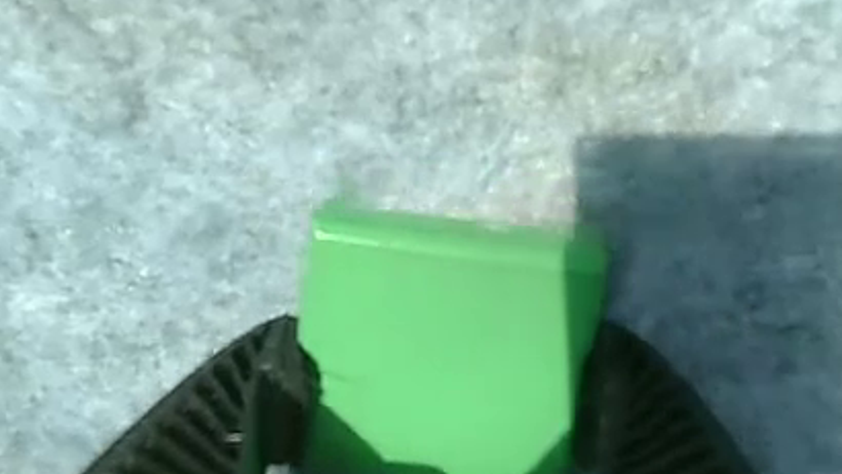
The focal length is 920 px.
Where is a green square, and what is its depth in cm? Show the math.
Position in the image: (448, 329)
Endpoints: (301, 338), (580, 370)
Size in the image = sqrt((580 - 301)^2 + (370 - 338)^2) = 281 px
Physical size ≈ 3.4 cm
Depth = focal length * physical size / size in the image = 920 * 3.4 / 281 = 11.1 cm
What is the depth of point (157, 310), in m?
0.123
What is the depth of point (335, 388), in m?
0.112
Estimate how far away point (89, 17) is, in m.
0.110
